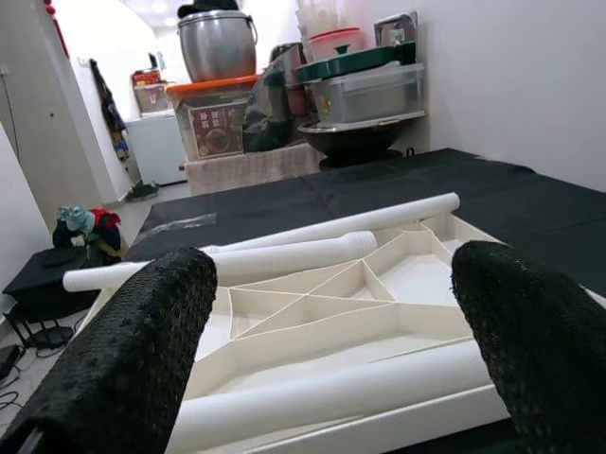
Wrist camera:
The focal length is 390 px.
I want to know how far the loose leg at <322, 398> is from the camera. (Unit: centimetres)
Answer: 24.6 centimetres
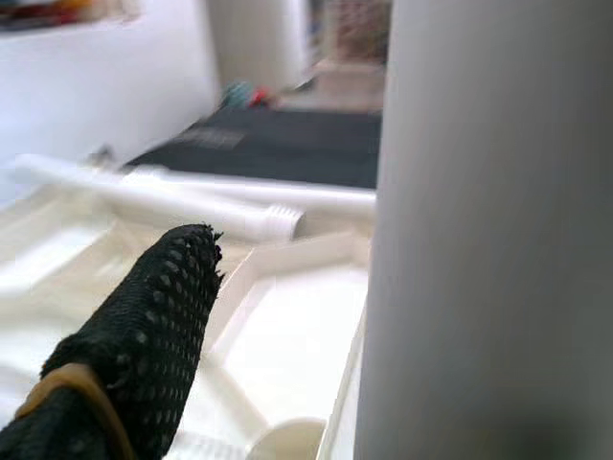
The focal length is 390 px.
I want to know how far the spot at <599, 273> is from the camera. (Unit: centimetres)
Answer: 5.3 centimetres
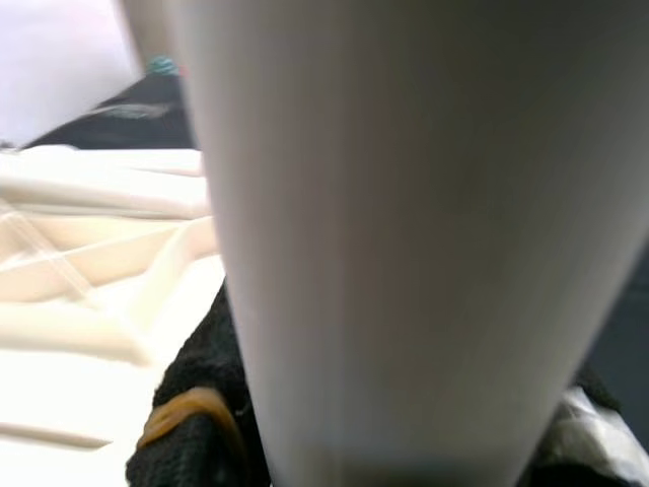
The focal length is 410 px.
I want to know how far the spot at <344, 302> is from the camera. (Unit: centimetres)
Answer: 5.3 centimetres
